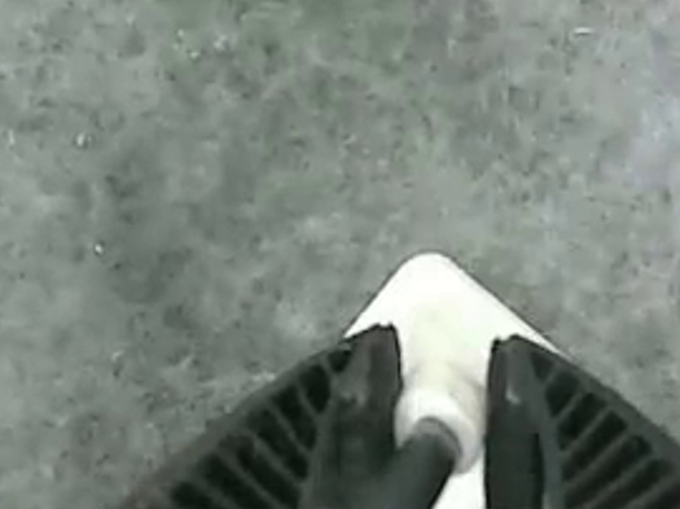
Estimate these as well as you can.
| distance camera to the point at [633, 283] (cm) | 16 |
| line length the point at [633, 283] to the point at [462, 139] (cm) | 3 |
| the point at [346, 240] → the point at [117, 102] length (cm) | 4 |
